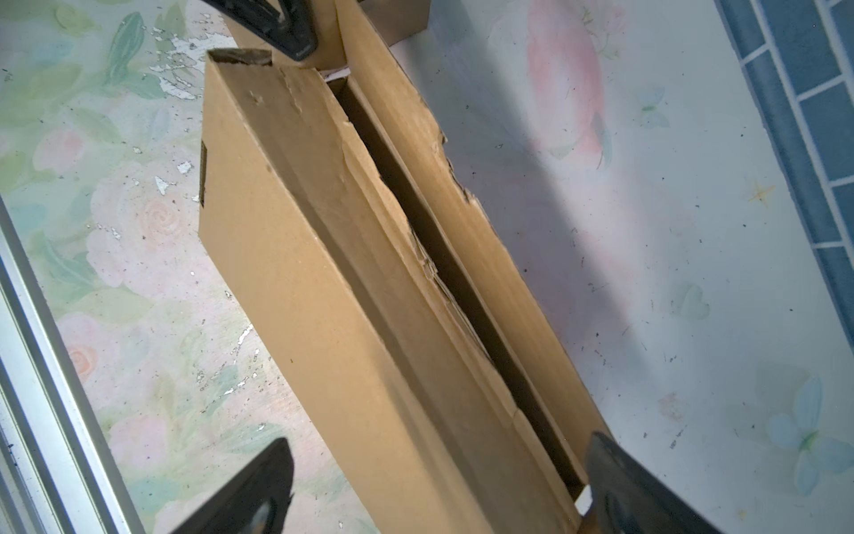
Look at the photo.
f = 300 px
Operator: fingertips to the box at column 380, row 292, forward component along the tool axis only?
Robot: Along the tool axis, the box at column 380, row 292 sits beyond the tool tip by 0.055 m.
Operator: Left/right offset of the box at column 380, row 292 with respect to the end effector?
Robot: The left/right displacement of the box at column 380, row 292 relative to the tool tip is 0.022 m to the left.
Operator: How big a vertical shift, in the gripper's own frame, aims the gripper at the box at column 380, row 292?
Robot: On the wrist cam picture, the box at column 380, row 292 is away from where the fingers aim, vertically, by 0.023 m up.
